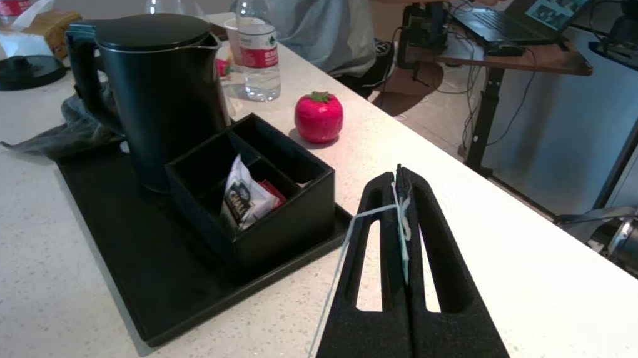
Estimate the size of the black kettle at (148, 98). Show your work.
Real size: about 21.0 cm
Endpoints: (140, 15), (159, 192)
Size in the image = sqrt((159 - 140)^2 + (192 - 15)^2) = 178 px
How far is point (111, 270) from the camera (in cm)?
39.5
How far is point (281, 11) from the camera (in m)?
1.143
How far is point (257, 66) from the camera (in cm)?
69.5
